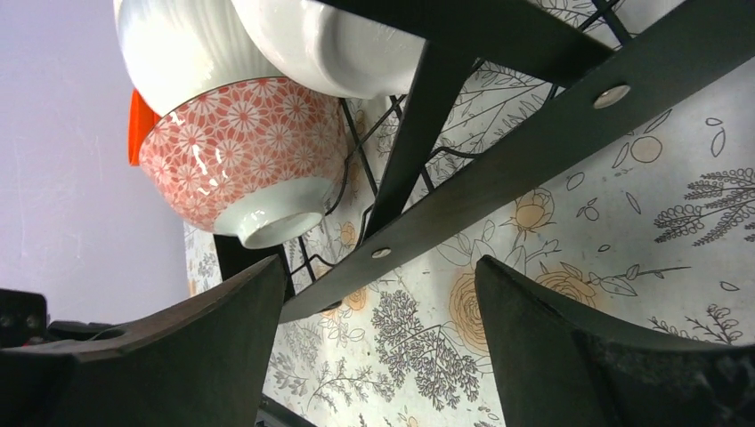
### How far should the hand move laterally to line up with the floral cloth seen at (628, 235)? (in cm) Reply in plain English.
The side-to-side move that centers the gripper on the floral cloth seen at (628, 235) is 9 cm to the right.

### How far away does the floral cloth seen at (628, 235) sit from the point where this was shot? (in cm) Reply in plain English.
The estimated depth of the floral cloth seen at (628, 235) from the camera is 13 cm.

